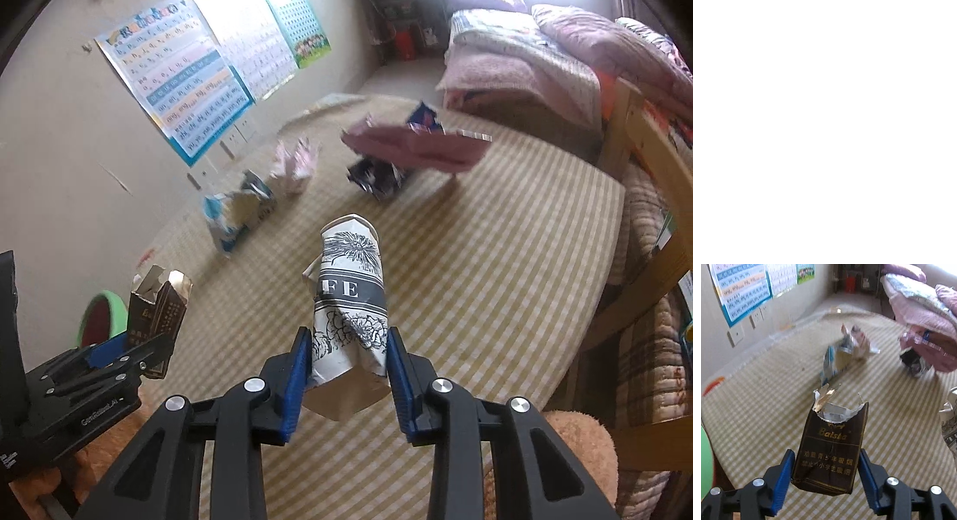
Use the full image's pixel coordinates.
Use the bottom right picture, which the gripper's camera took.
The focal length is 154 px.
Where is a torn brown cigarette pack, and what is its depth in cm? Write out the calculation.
Pixel: (829, 446)
Endpoints: (802, 434), (861, 447)
Size in the image = √((861 - 802)² + (447 - 434)²) = 60 px
Physical size ≈ 4.4 cm
Depth = focal length · physical size / size in the image = 154 · 4.4 / 60 = 11.3 cm
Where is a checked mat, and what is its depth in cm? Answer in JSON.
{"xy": [777, 417], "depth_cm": 21.4}
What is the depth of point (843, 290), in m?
1.75
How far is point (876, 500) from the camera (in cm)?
6.5
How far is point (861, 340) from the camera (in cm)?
26.2
